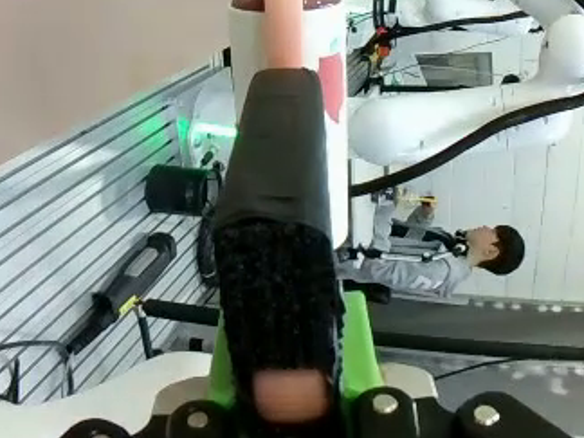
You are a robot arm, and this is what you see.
Q: Estimate the distance that separates the surface at 60,130 and the white mug @ 294,49. Measure in m.
A: 0.439
Q: What is the depth separation between the white mug @ 294,49 and the surface at 554,91, the farther of the two? Measure in m.
A: 0.768
Q: What's the depth of the surface at 253,31 in this frame? Measure in m.
A: 0.206
Q: the depth at the surface at 13,251? Measure in m.
A: 0.713
Q: Report the depth value at the surface at 190,437. Measure in m.
A: 0.104
Q: Which object lies further away from the lens, the surface at 429,264 or the surface at 213,193?
A: surface at 429,264
Q: I'd like to know the distance between the surface at 190,437 and the surface at 213,193. Measure in m.
A: 0.951
Q: From the camera, how far is the surface at 60,130? Measure in m.
A: 0.571
